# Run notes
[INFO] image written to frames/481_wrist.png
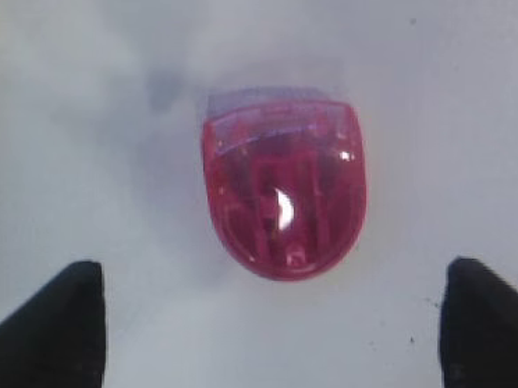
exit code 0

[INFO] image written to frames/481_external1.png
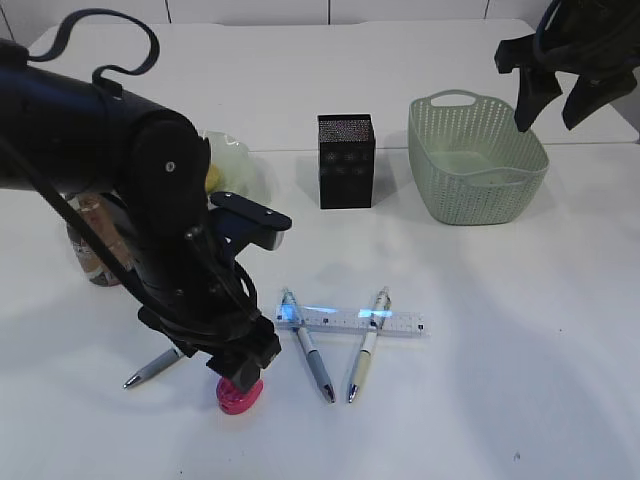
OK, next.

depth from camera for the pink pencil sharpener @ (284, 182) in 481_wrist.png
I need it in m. 0.153
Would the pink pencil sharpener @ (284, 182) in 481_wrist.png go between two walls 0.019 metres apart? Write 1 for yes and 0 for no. 0
